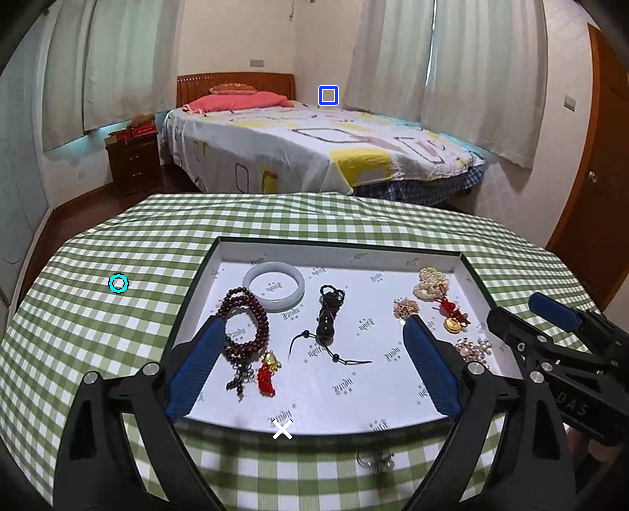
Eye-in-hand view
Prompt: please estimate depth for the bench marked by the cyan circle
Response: 23.7 cm

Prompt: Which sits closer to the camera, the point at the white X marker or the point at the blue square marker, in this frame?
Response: the point at the white X marker

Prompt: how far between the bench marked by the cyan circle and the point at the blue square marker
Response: 250.7 cm

